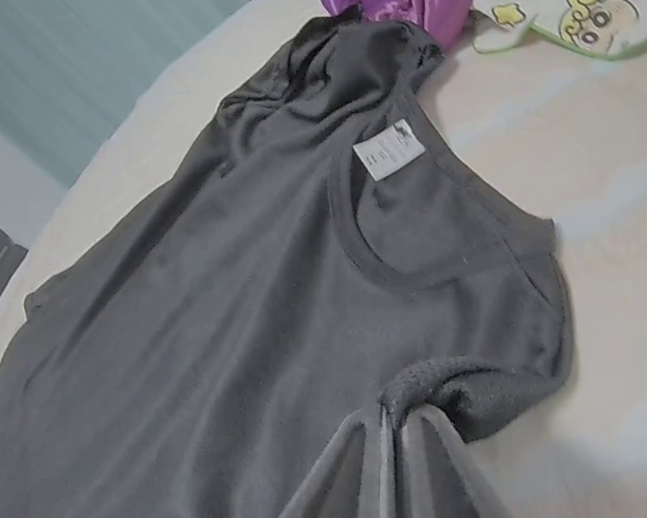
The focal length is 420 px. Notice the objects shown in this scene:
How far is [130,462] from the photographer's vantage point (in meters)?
0.20

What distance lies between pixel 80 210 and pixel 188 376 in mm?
669

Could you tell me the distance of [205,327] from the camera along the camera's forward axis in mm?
232

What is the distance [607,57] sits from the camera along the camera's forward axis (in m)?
0.16

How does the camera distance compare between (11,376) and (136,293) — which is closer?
(136,293)

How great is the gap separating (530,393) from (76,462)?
9.97 inches

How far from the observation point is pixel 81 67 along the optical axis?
1.77 m

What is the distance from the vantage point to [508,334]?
12.8cm

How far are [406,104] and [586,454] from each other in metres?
0.18

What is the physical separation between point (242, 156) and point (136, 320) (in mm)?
146

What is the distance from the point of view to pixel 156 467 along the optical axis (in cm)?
19.1

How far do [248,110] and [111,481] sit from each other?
11.47 inches

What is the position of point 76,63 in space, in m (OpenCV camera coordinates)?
(-1.200, -0.869, 1.757)

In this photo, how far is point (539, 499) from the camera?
0.10m

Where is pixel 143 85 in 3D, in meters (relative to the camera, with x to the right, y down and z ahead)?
(-0.860, -0.777, 1.828)

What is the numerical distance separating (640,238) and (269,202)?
20.4cm

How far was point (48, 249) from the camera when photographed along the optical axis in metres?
0.73

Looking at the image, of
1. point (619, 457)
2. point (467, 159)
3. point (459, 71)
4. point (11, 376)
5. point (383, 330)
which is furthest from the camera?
point (11, 376)

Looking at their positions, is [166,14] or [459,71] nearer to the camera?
[459,71]

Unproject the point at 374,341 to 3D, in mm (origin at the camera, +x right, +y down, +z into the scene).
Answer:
(19, 31, 159)

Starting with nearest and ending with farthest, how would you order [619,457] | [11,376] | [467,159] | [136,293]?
[619,457] < [467,159] < [136,293] < [11,376]

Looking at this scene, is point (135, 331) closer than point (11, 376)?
Yes

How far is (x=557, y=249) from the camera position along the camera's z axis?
13.4 centimetres
